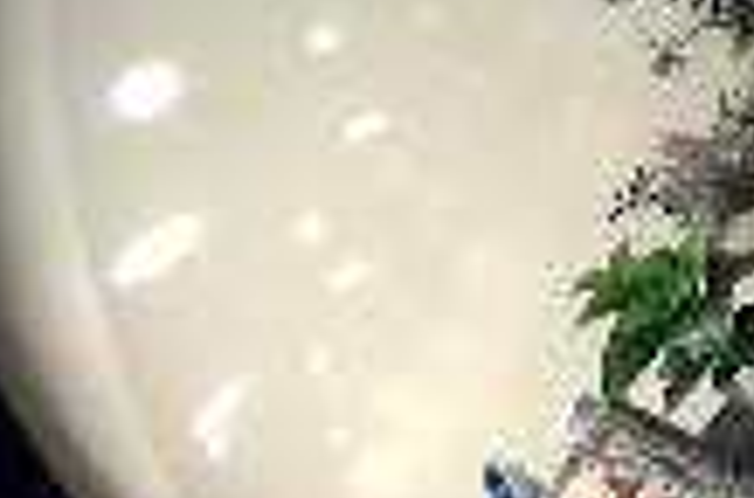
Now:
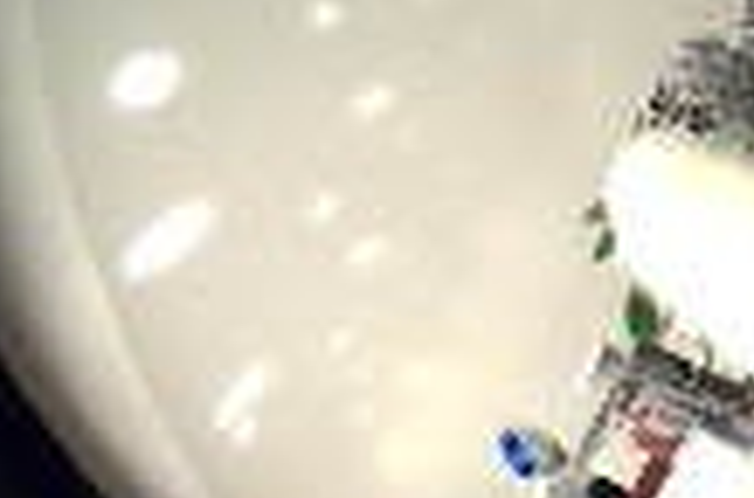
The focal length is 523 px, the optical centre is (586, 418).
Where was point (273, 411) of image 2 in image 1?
[250, 427]
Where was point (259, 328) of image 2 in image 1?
[248, 352]
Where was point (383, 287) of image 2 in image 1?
[373, 322]
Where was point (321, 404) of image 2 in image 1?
[304, 428]
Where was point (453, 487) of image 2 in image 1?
out of view
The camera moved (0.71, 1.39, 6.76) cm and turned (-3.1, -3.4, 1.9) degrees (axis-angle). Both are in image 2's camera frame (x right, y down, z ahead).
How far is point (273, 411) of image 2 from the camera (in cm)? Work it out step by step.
Match in image 1: (250, 427)
Lens distortion: too large to triangulate
Depth by eye ≈ 119.3 cm
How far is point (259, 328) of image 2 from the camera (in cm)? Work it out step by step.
Match in image 1: (248, 352)
Lens distortion: too large to triangulate
Depth by eye ≈ 99.0 cm
